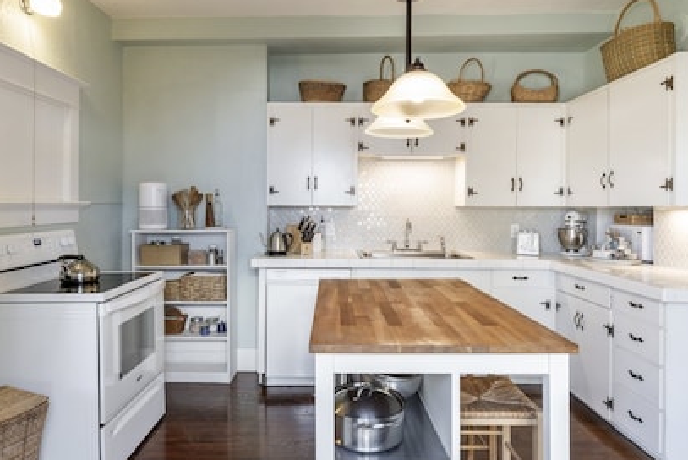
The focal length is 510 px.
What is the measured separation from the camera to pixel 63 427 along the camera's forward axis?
93.6 inches

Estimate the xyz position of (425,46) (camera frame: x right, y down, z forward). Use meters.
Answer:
(0.66, -1.51, 4.17)

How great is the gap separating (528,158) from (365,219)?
1.40 m

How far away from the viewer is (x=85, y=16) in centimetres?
346

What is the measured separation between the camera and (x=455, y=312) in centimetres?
209

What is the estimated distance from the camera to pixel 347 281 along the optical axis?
2978mm

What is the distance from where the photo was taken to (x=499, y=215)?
14.7ft

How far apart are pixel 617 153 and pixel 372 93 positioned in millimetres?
1803

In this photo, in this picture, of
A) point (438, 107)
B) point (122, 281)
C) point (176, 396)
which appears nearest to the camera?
point (438, 107)

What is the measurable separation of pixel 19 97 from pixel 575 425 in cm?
380

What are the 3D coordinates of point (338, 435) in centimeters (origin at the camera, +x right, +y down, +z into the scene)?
(-2, 71, 181)

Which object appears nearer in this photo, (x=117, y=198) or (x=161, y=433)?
(x=161, y=433)

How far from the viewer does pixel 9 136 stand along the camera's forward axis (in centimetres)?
264

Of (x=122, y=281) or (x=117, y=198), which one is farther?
(x=117, y=198)

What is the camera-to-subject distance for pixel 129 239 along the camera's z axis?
4.16 metres

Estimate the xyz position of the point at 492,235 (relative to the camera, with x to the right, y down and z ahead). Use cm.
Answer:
(128, 4, 449)

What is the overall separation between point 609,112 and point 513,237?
1333 mm

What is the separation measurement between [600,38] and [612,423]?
2.77 metres

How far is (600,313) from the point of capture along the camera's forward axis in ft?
10.7

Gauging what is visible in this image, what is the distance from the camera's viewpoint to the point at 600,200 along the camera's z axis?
368 cm

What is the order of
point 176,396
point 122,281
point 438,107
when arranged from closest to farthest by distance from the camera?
1. point 438,107
2. point 122,281
3. point 176,396

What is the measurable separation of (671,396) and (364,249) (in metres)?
2.40

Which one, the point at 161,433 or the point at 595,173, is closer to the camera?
the point at 161,433
